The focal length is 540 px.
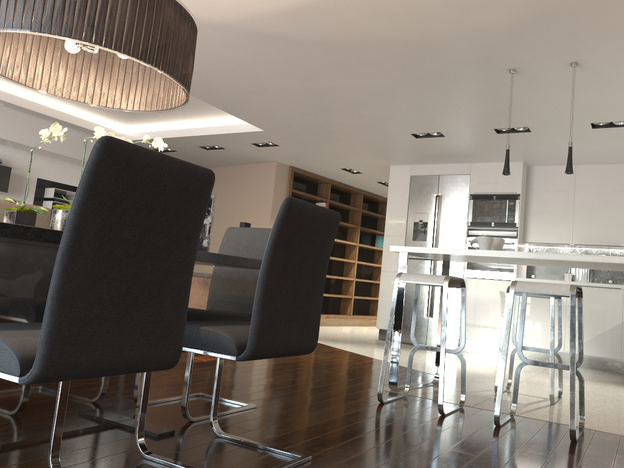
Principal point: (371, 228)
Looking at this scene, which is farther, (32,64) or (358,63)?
(358,63)

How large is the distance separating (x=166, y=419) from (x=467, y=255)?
81.2 inches

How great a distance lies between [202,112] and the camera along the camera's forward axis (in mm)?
6724

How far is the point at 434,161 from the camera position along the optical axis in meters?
7.36

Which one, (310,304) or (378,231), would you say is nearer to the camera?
(310,304)

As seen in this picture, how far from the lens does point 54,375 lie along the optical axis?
3.90ft

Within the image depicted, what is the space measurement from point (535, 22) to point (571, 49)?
47 centimetres

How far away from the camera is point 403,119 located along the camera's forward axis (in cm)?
571

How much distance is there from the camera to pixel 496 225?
699 centimetres

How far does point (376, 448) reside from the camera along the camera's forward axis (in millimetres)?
2298

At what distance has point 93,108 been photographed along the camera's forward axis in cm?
700

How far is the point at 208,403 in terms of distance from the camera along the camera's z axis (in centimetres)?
284

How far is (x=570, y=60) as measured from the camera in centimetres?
399

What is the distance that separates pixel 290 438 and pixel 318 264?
2.76ft

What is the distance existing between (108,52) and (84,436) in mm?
1470

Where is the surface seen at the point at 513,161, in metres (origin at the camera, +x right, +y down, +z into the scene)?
(1.86, -0.87, 6.98)

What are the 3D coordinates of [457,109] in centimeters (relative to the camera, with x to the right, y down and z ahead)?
(85, -116, 526)

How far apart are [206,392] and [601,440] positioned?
2188 mm

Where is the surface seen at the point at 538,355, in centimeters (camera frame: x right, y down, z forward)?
(205, 155, 653)

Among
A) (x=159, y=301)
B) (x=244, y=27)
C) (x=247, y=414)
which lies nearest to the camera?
(x=159, y=301)

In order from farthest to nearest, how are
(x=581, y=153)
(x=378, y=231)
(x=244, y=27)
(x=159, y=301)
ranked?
(x=378, y=231) > (x=581, y=153) > (x=244, y=27) > (x=159, y=301)

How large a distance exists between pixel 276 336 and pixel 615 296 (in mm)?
5390

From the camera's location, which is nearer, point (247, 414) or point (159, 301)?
point (159, 301)
